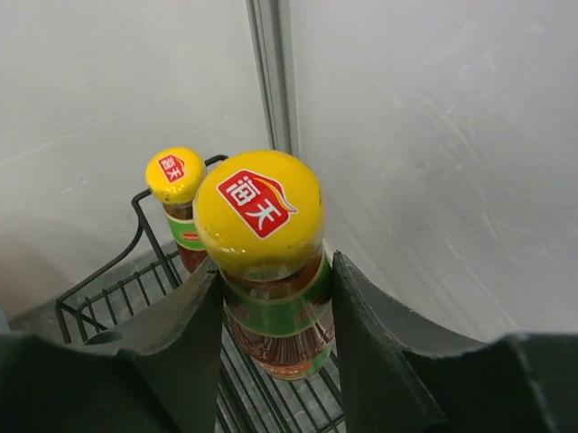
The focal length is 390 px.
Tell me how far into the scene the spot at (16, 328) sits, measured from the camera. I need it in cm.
52.5 cm.
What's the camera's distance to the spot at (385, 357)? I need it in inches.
2.4 in.
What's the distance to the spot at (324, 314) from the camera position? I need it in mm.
141 mm.
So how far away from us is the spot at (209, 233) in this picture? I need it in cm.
9.7 cm.
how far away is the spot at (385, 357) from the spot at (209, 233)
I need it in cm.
5.3 cm.
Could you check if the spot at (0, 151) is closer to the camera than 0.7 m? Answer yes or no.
Yes.
